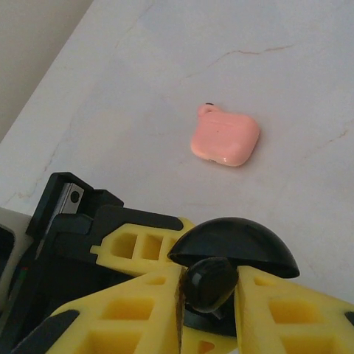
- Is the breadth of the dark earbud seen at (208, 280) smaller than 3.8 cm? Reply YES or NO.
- YES
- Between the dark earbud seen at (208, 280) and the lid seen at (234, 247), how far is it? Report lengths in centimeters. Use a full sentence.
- The real-world distance between the lid seen at (234, 247) and the dark earbud seen at (208, 280) is approximately 1.9 cm.
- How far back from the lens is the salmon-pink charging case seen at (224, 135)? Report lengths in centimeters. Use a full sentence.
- Relative to the camera, the salmon-pink charging case seen at (224, 135) sits at a depth of 23.8 cm.
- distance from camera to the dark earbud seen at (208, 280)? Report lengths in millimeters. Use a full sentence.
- Relative to the camera, the dark earbud seen at (208, 280) sits at a depth of 78 mm.
